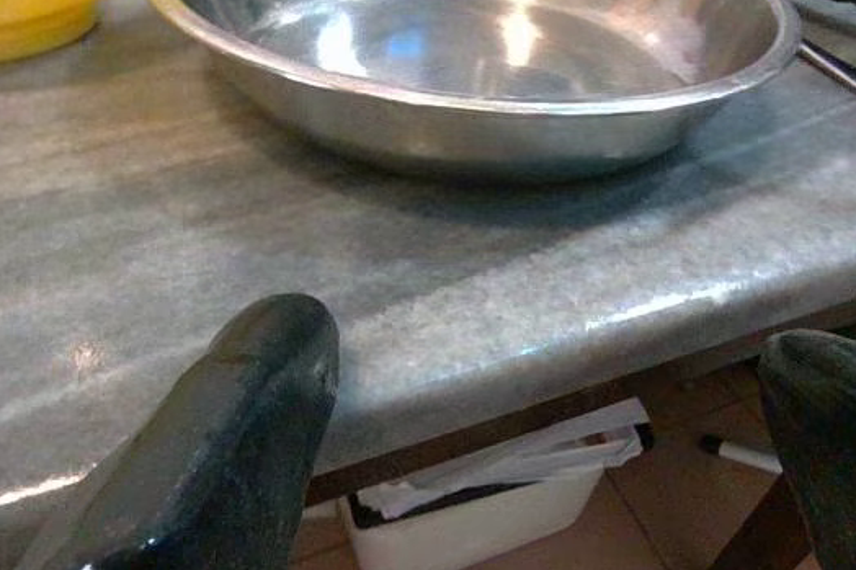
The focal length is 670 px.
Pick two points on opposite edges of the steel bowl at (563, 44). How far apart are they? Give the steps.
Actual span: about 12.8 cm
Endpoints: (205, 44), (798, 44)
Span in the image = 798 - 205 = 593 px
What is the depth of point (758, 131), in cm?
18.1
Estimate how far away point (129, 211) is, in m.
0.13
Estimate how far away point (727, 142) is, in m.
0.17
